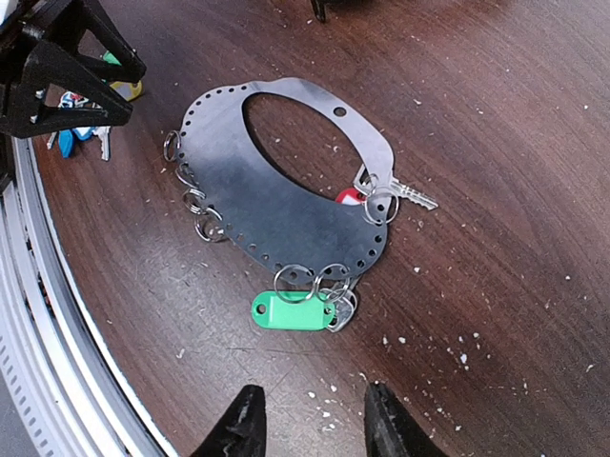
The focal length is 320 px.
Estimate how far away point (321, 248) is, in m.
0.181
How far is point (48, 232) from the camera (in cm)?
22.8
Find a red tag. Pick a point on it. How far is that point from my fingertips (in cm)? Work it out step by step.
Where the fingertips would meet: at (314, 399), depth ≈ 9.2 cm
Red tag: at (350, 195), depth ≈ 19.5 cm
Forward = object depth - fingertip depth = 19.5 - 9.2 = 10.3 cm
Right of the fingertips ≈ 2.3 cm
Down from the fingertips ≈ -7.3 cm
Total distance = sqrt(forward^2 + right^2 + down^2) = sqrt(10.3^2 + 2.3^2 + (-7.3)^2) = 12.8 cm
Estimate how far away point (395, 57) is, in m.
0.221
